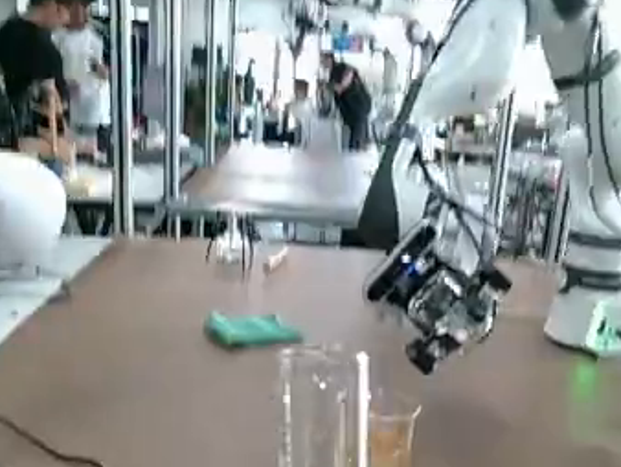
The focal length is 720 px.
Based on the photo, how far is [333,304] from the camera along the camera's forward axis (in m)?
1.42

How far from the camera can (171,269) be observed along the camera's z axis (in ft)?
5.26

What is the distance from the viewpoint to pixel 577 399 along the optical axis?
1018 millimetres

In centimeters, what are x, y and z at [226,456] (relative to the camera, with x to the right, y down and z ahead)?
(-9.6, 25.7, 80.7)

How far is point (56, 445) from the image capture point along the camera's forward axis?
2.672 feet

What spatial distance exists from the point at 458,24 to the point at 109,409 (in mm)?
704

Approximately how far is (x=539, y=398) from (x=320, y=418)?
966mm

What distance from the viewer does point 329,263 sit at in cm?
175.1

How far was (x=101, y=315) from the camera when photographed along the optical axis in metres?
1.28

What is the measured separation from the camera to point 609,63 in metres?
1.12

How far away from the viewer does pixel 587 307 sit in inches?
48.01

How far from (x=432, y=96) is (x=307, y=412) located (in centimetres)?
91.0

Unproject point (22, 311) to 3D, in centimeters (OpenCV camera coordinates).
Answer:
(-50.3, 14.0, 128.5)

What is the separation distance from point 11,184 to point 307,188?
7.693ft

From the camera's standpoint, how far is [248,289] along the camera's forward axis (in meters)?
1.49

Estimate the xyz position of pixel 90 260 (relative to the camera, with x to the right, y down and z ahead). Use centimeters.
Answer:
(-49.2, 6.4, 165.4)

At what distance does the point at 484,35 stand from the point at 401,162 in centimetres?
20.4

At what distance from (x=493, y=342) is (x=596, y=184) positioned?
0.33m
